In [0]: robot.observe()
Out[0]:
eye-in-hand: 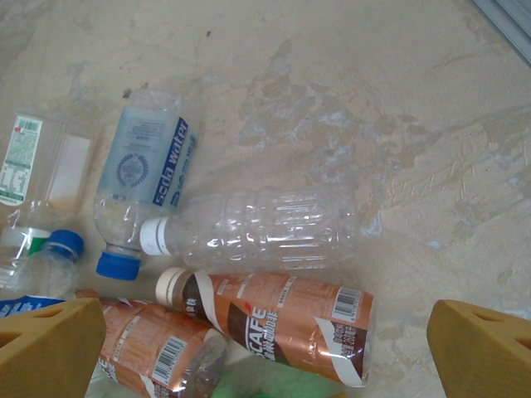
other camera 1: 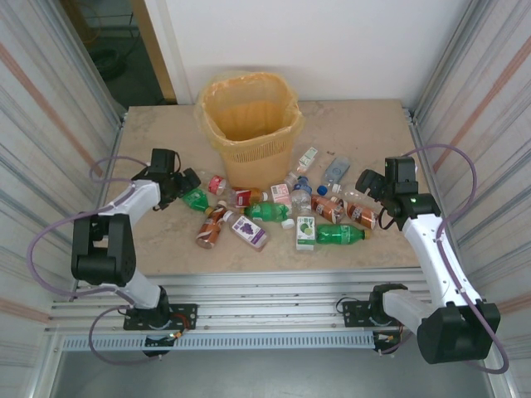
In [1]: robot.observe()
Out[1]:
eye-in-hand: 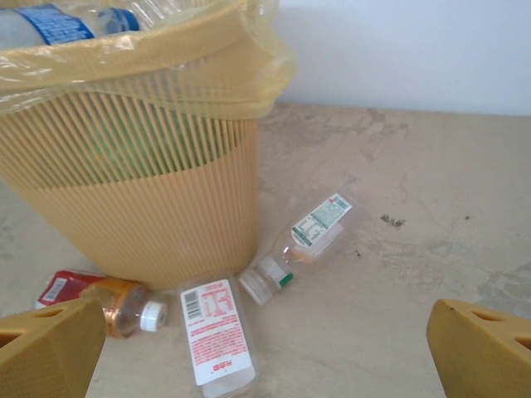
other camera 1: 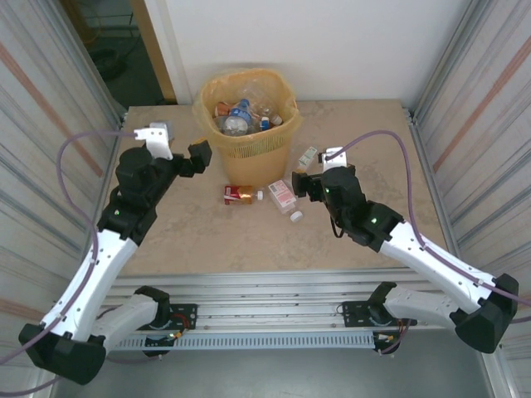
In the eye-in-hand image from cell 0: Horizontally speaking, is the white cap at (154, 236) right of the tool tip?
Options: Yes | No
No
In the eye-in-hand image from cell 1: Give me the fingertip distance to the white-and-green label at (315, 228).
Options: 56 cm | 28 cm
28 cm
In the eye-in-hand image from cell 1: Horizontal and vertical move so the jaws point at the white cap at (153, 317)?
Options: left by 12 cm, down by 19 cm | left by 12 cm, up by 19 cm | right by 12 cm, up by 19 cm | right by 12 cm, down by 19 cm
left by 12 cm, down by 19 cm
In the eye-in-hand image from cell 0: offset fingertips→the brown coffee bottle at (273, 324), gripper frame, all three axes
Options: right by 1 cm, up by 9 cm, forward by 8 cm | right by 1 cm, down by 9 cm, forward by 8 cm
right by 1 cm, down by 9 cm, forward by 8 cm
